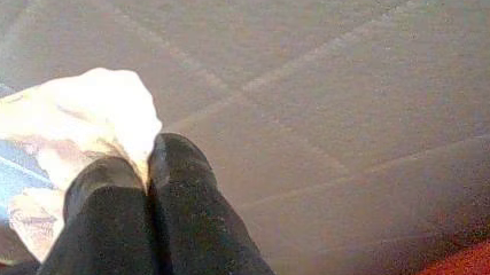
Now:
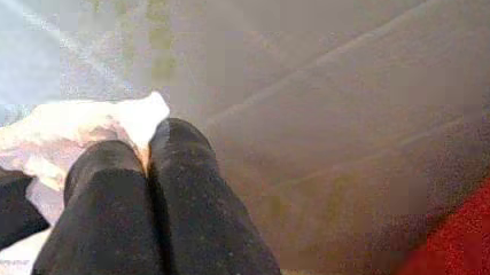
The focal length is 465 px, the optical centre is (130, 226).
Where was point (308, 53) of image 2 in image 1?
hidden
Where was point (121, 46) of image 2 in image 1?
hidden
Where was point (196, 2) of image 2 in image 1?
hidden
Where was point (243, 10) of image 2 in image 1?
hidden
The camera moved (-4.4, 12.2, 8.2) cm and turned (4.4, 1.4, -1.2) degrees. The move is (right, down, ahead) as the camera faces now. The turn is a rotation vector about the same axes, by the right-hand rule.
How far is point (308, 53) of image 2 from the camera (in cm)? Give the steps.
Match in image 1: hidden, so can't triangulate
Depth by eye ≈ 27.7 cm
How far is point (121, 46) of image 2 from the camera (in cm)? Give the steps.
Match in image 1: hidden, so can't triangulate
Depth by eye ≈ 30.9 cm
